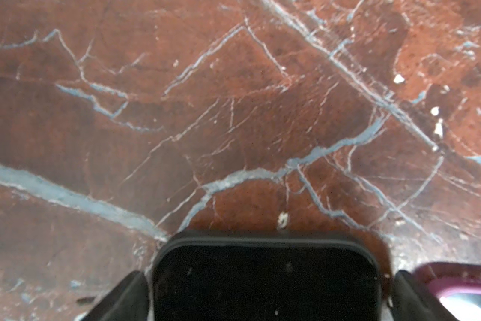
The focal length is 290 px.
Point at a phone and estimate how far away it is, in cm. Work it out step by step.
Position in the image: (267, 306)
Endpoints: (153, 307), (380, 307)
Size in the image = 380 − 153 = 227 px
True size ≈ 7.4 cm
Distance from the camera = focal length × true size ÷ size in the image = 290 × 7.4 ÷ 227 = 9.5 cm
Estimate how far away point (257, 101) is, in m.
0.10
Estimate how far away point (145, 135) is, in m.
0.10
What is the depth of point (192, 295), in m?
0.10
